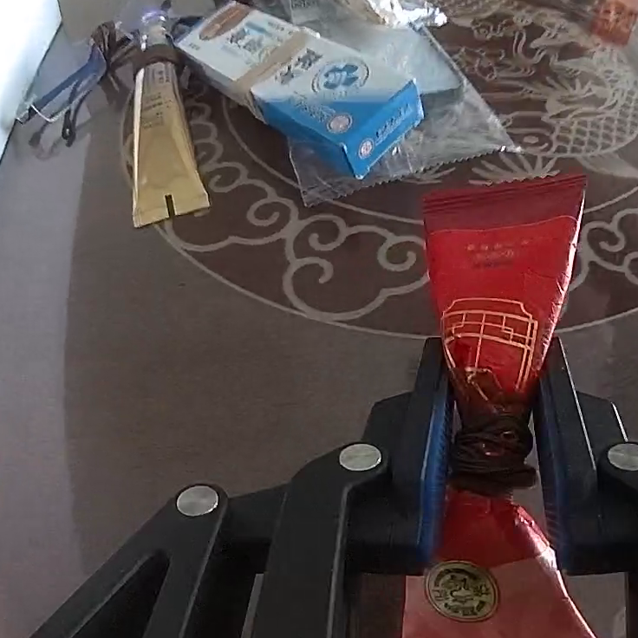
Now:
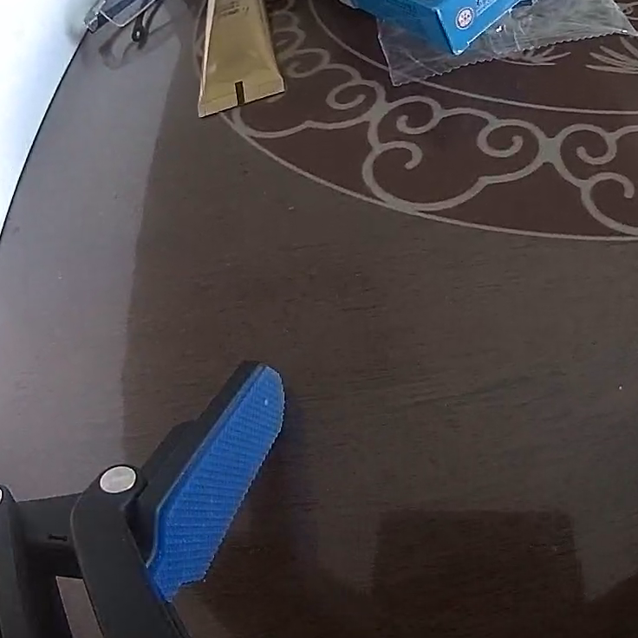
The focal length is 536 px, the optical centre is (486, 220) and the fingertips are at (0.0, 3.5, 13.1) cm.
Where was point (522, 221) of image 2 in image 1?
[417, 328]
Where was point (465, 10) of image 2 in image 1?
[366, 142]
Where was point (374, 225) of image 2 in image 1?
[294, 334]
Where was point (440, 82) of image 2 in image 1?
[345, 201]
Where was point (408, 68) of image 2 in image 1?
[317, 189]
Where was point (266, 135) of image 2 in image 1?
[197, 248]
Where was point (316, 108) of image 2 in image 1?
[239, 224]
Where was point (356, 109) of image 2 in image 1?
[274, 226]
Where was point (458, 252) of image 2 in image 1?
[365, 357]
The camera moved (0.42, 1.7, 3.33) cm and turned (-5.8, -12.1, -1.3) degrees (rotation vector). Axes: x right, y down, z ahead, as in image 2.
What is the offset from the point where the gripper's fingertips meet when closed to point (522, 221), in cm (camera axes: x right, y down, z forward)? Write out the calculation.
Same point in image 1: (417, 328)
Lens distortion: small
With the camera's turn undone = (417, 328) rotated by (5.8, 12.1, 1.3) degrees = (529, 272)
Shift in y = 272 - 221 = 51 px
Pixels from centre = 272 - 220 = 52 px
Depth = (focal length * move down - pixels from centre * move ahead) / shift = (536 * 1.7 - 52 * 3.33) / 51 = (911.2 - 173.16) / 51 = 738.04 / 51 = 14.5 cm
Right of the camera = (x - centre x) * depth / focal length = (522 - 486) * 14.5 / 536 = 1.0 cm
Down from the camera = (y - centre y) * depth / focal length = (221 - 220) * 14.5 / 536 = 0.0 cm
From the fingertips = (right, down, depth) - fingertips = (1.0, 0.0, 14.5) - (0.0, 3.5, 13.1) = (1.0, -3.5, 1.4) cm
Between the fingers? no
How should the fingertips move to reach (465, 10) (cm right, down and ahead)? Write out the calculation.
Same point in image 1: (366, 142)
Lens distortion: too large to triangulate
Depth by eye: about 15.8 cm
Right of the camera: about -0.7 cm
Down from the camera: about -6.5 cm
From the fingertips = (right, down, depth) - fingertips = (-0.7, -6.5, 15.8) - (0.0, 3.5, 13.1) = (-0.7, -10.0, 2.7) cm
Between the fingers? no
